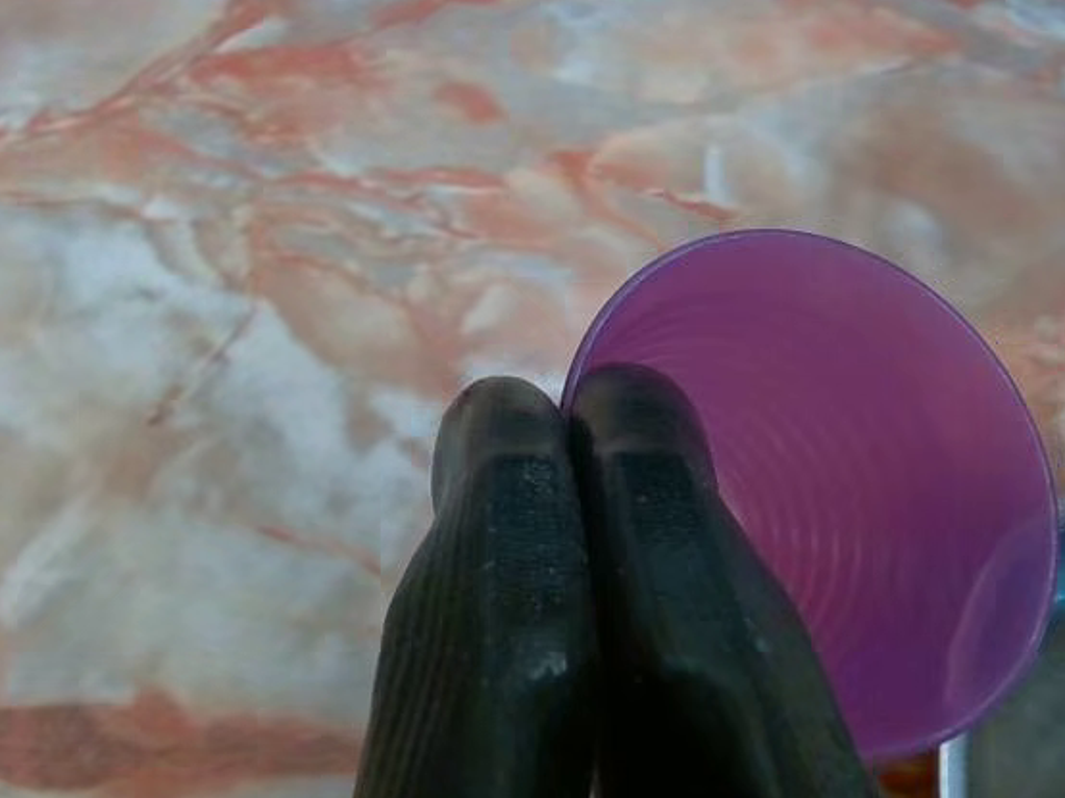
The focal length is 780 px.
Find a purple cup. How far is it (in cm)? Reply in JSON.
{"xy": [885, 481], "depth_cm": 13.4}
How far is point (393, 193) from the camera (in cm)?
25.3
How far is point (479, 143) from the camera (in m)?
0.272
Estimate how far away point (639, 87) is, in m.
0.301
